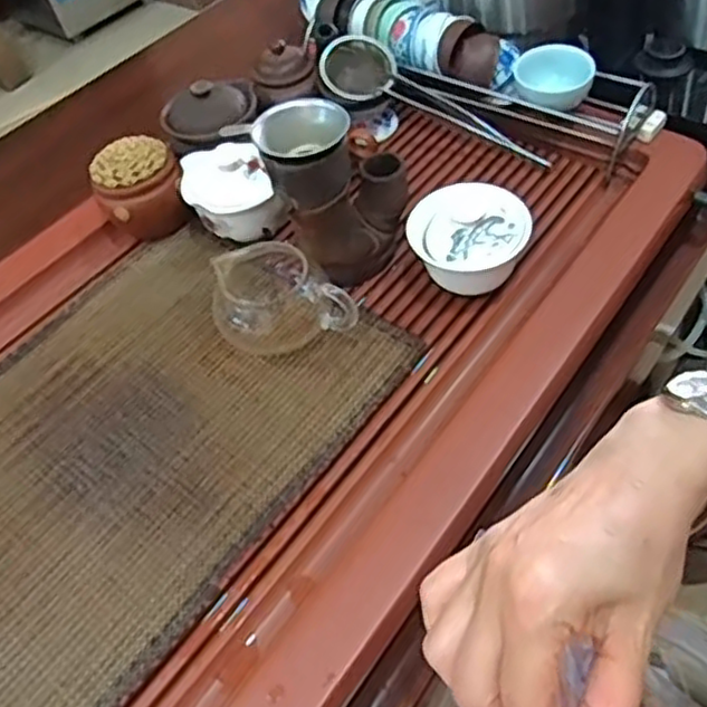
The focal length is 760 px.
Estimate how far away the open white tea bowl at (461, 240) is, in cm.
59.4
